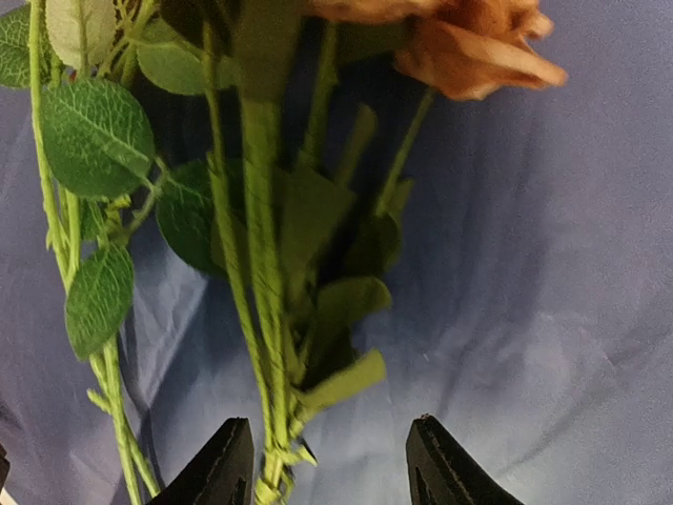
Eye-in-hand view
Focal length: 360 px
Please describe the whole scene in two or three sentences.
Long green stems with leaves lie on a blue-grey cloth, with orange petals showing at the top of the view. Two dark, ridged gripper fingers reach in from the bottom edge, on either side of a bundle of stems.
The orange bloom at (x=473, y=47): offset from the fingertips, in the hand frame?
2.9 centimetres to the right; 9.8 centimetres up; 1.8 centimetres forward
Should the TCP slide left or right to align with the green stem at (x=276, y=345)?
Left
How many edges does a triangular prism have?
Nine edges
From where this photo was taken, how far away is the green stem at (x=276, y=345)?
9.8 centimetres
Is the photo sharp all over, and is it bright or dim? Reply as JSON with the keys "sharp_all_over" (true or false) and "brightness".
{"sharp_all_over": false, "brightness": "dim"}
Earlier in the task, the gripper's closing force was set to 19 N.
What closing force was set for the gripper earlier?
The gripper's closing force was set to 19 N.
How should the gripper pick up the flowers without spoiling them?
Close gently around the stems and avoid squeezing the petals.
